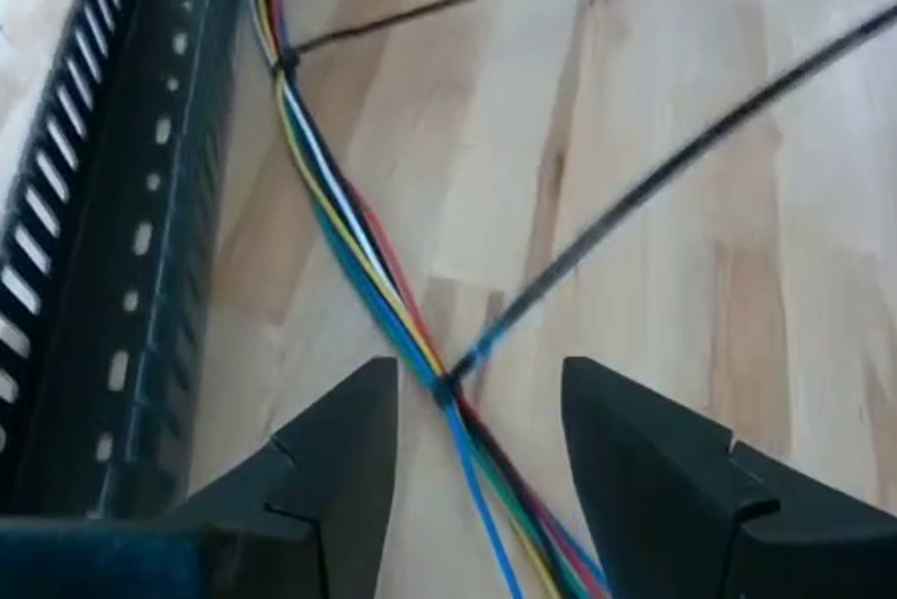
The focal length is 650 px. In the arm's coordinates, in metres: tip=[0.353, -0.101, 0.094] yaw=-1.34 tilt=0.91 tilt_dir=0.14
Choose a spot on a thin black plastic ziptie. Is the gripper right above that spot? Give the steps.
Thin black plastic ziptie: at (889, 17)
Going straight down, the gripper lands at: (414, 516)
Gap right in the picture ≈ 0.255 m
Gap up in the picture ≈ 0.255 m
Picture right, in the arm's axes = (cos(yaw), sin(yaw)) = (cos(-1.34), sin(-1.34)) = (0.229, -0.973)
Picture up, in the arm's axes = (-sin(yaw), cos(yaw)) = (0.973, 0.229)
Move = gap right × picture right + gap up × picture up = 0.255 × (0.229, -0.973) + 0.255 × (0.973, 0.229) = (0.307, -0.190) m
New position = tip + move = (0.353, -0.101) + (0.307, -0.190) = (0.660, -0.291) m
Length of the move = √(0.307² + (-0.190)²) = 0.361 m
Lined up (within 0.02 m)? 0.361 ≥ 0.02, so no
